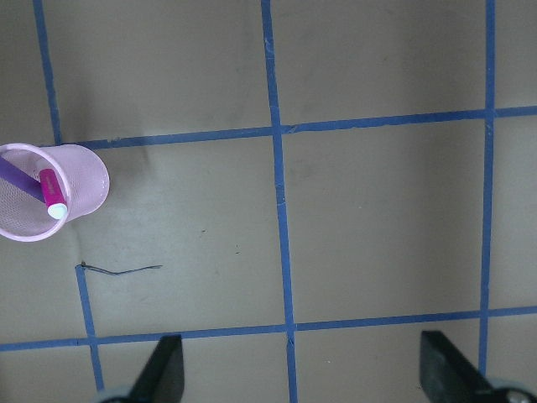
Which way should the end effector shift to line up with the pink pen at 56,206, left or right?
Left.
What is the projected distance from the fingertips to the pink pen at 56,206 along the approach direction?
181mm.
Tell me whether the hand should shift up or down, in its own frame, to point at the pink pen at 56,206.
Up.
